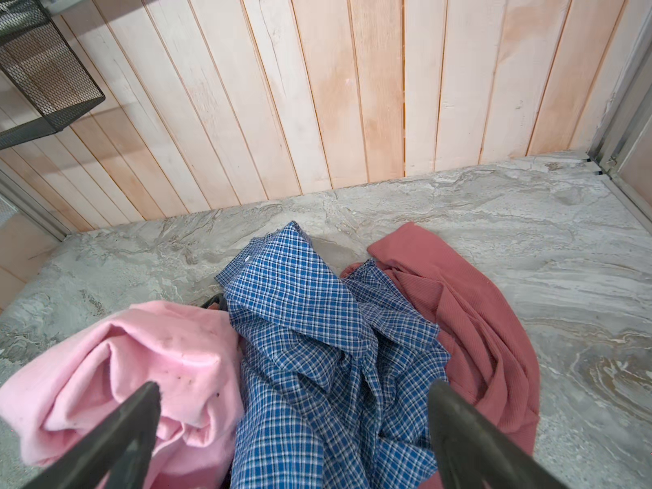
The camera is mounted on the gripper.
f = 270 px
Is the distance from the camera to the checked shirt at pixel (313,338) smaller than the distance from the camera to the pink shirt at pixel (123,364)? Answer: no
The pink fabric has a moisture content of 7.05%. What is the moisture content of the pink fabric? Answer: The pink fabric's moisture content is 7.05%.
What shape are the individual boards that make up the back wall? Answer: They are long, narrow, straight strips.
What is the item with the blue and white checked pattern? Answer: It is a crumpled shirt.
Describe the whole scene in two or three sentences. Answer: Three crumpled pieces of fabric, one pink, one blue checked and one dusty red, lie on a grey marbled surface. Behind them is a wall of pale wooden boards, with a black mesh container at the upper left. Two dark gripper fingers reach in from the bottom edge.
